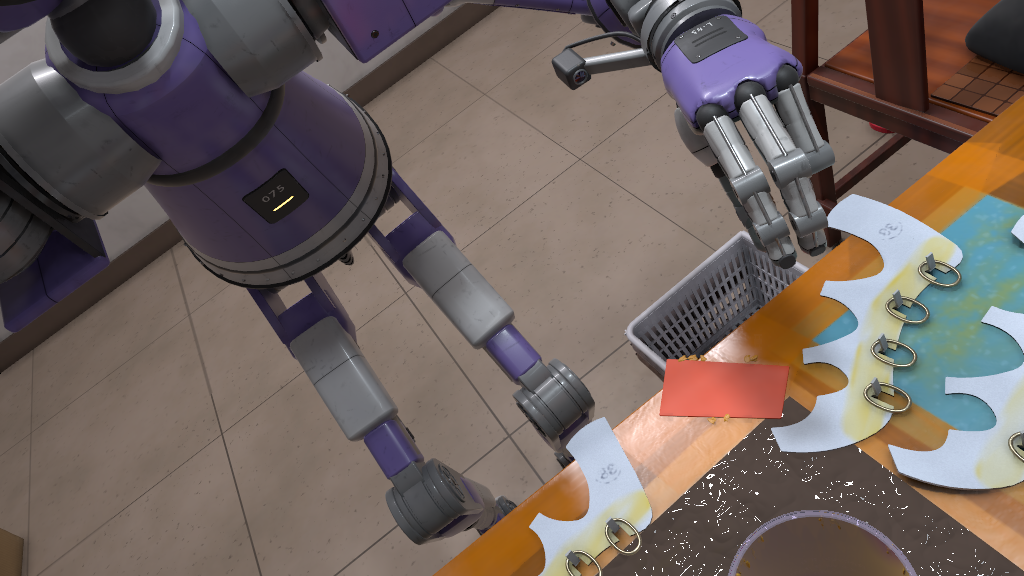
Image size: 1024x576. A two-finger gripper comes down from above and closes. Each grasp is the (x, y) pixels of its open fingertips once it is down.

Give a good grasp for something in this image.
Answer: [[905, 289], [956, 247]]

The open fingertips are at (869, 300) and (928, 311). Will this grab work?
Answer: Yes

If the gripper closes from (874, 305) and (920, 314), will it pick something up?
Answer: Yes

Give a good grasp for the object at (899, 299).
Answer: [[884, 320], [918, 290]]

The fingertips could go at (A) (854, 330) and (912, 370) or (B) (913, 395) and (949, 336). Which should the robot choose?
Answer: A

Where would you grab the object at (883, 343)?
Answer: [[868, 377], [903, 321]]

